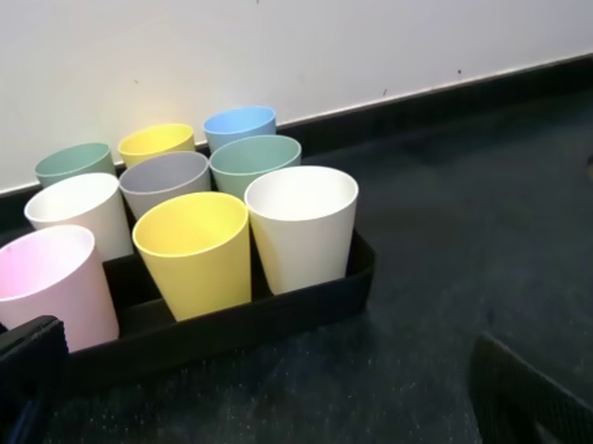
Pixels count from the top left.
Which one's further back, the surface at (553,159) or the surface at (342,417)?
The surface at (553,159) sits farther back.
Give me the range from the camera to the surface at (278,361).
The camera is 282 mm from the surface at (278,361).
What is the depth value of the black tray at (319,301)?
289 mm, roughly.
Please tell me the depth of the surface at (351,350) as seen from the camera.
285 mm, roughly.
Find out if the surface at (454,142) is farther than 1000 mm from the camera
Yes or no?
No
